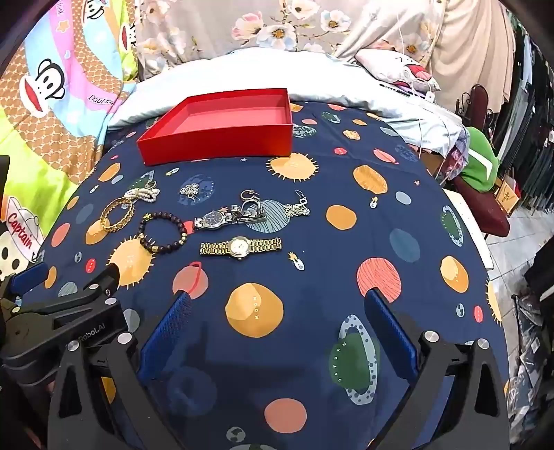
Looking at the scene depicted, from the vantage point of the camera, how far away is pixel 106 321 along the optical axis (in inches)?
3.11

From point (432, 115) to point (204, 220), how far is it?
0.751 meters

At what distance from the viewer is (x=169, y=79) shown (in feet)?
2.230

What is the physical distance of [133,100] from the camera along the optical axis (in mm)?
495

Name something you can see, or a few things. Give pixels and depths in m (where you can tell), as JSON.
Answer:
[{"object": "dark bead bracelet", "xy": [162, 232]}, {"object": "chair", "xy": [485, 207]}, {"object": "gold watch", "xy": [240, 246], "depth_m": 0.197}, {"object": "empty red box", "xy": [221, 125]}, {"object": "gold bangle", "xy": [117, 215]}, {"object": "silver watch", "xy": [225, 216], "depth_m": 0.223}]

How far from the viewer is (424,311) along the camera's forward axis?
158 millimetres

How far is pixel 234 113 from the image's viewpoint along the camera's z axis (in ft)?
1.371

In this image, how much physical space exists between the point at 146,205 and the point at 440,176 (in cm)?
99.7

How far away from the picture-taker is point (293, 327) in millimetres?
156

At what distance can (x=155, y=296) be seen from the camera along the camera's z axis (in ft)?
0.553

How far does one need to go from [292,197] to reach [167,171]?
0.635 feet

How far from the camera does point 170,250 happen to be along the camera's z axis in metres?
0.197

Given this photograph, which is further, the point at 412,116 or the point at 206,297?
the point at 412,116

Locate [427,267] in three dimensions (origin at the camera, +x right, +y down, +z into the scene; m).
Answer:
(0.159, 0.036, 0.186)

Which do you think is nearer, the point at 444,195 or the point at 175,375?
the point at 175,375

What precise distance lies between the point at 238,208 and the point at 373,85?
792 mm

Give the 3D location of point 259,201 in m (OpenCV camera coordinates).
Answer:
(-0.020, -0.035, 0.236)

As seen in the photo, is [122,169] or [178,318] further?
[122,169]
